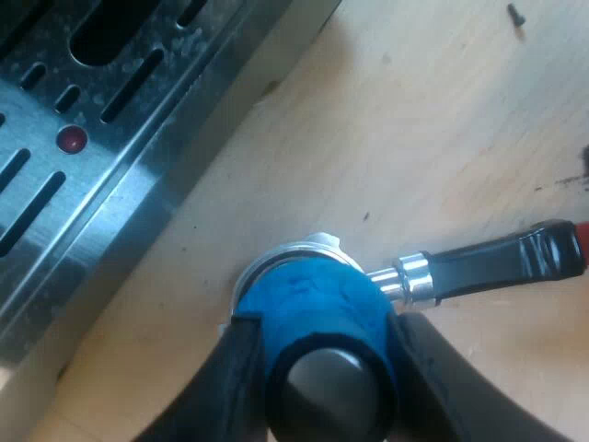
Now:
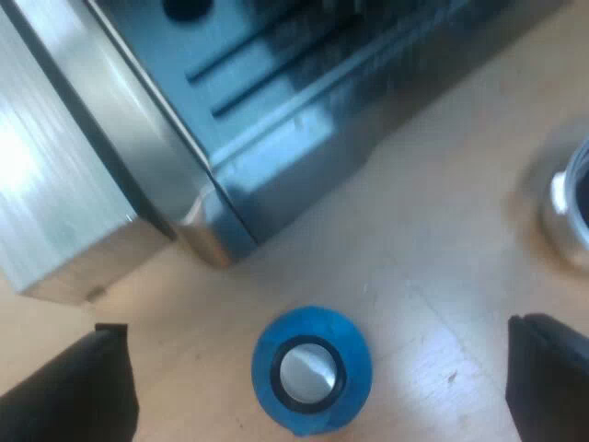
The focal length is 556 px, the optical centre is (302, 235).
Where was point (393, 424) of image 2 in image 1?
out of view
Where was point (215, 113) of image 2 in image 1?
out of view
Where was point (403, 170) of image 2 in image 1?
[111, 362]
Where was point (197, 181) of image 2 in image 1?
out of view
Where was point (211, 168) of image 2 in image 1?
out of view
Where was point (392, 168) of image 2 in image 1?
[99, 364]
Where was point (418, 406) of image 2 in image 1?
out of view
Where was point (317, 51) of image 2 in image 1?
out of view
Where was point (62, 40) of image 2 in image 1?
out of view
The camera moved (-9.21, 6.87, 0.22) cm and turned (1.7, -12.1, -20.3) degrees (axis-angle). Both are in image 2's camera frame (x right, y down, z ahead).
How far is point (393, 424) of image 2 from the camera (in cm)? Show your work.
Same point in image 1: out of view, so can't triangulate
Estimated depth ≈ 23.6 cm
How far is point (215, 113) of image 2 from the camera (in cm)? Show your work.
Same point in image 1: out of view, so can't triangulate
Estimated depth ≈ 20.1 cm
